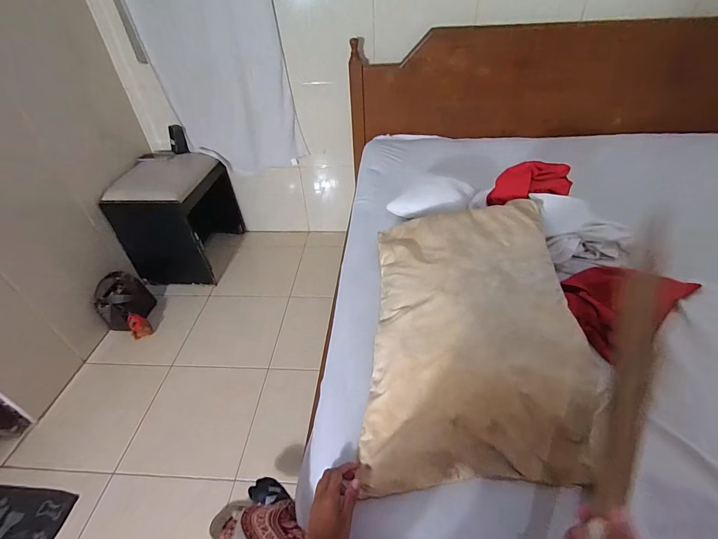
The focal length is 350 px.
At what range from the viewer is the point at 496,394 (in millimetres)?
541

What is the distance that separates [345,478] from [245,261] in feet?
5.318

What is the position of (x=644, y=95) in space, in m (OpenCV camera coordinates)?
(1.180, -0.722, 1.462)

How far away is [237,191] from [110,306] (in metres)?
0.882

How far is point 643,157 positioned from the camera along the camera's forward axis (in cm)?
116.1

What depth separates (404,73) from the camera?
150.1cm

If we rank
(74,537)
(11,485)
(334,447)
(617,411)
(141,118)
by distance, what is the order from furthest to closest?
(141,118) > (11,485) > (74,537) > (334,447) > (617,411)

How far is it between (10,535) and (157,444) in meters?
0.416

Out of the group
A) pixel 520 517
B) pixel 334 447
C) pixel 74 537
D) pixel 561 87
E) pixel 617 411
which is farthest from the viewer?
pixel 561 87

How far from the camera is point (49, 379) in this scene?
1406 millimetres

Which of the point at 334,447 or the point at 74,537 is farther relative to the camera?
the point at 74,537

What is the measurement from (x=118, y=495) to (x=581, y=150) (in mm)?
1981

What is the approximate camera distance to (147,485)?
3.831ft

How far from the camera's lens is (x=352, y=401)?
2.241 ft

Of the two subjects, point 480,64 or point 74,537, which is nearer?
point 74,537

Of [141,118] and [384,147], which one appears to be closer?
[384,147]

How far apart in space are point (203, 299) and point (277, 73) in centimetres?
115.7

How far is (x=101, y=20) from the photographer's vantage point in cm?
159.3

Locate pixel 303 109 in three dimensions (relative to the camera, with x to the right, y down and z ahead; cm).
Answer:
(-27.7, -79.3, 174.9)

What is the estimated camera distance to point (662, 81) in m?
1.421

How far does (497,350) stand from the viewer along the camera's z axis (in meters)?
0.582

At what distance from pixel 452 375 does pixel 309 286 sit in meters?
1.310

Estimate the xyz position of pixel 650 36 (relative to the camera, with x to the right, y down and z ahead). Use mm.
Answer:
(1111, -886, 1345)
